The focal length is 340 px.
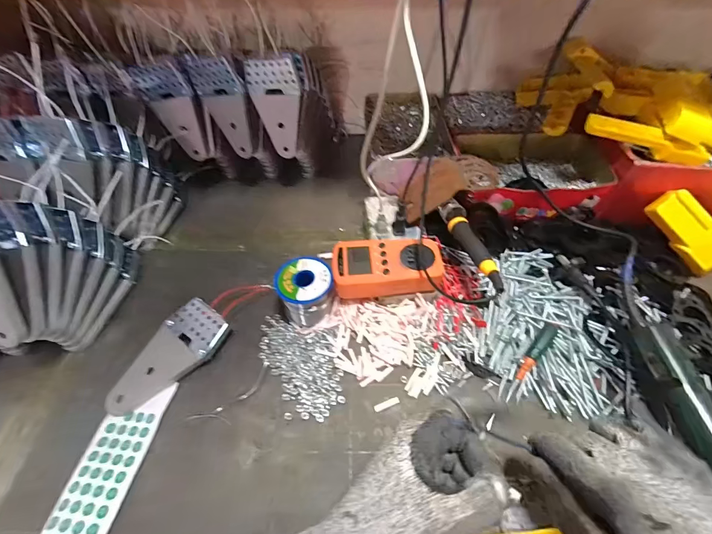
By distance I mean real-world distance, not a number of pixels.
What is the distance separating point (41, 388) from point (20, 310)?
102mm

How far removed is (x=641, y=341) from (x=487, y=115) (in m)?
0.426

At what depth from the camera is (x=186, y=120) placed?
1.578ft

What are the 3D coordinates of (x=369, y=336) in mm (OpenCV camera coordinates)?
(16, 82, 406)

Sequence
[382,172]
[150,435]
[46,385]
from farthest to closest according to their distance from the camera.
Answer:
[382,172], [46,385], [150,435]

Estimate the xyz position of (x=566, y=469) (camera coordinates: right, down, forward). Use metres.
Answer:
(0.142, 0.136, 0.229)

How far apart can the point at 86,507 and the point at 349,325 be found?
11.35 inches

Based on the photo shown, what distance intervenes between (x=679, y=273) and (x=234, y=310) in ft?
1.952

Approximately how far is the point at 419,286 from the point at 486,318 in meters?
0.093

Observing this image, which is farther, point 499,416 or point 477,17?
point 477,17

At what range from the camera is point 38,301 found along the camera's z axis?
341mm

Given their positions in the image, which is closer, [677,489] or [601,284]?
[677,489]

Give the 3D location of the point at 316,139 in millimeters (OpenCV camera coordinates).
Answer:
(-68, -217, 584)

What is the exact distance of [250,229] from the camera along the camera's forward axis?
53.4 centimetres

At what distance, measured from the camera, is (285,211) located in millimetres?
553

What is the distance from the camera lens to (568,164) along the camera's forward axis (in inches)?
22.20

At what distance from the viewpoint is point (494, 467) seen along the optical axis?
0.326m

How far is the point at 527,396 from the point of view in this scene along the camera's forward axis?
36.3cm

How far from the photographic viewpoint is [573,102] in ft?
1.727

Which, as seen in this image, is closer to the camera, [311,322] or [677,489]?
[677,489]

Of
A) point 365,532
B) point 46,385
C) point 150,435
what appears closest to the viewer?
point 365,532

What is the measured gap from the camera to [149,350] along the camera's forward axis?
1.263ft

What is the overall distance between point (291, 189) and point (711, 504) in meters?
0.572
